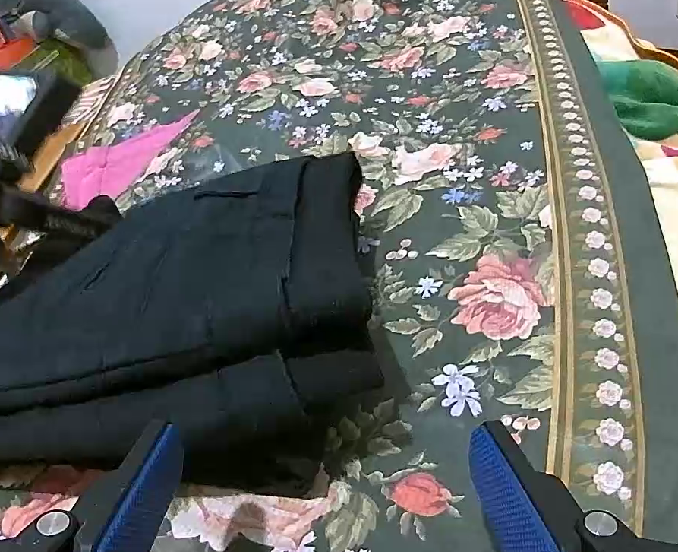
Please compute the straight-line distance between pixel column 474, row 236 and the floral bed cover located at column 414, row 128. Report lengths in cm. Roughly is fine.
18
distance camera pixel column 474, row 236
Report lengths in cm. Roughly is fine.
27
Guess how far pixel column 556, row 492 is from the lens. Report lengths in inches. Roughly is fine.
3
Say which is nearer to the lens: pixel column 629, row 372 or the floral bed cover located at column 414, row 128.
pixel column 629, row 372
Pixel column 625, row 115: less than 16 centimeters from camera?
no
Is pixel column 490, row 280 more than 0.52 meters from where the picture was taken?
no
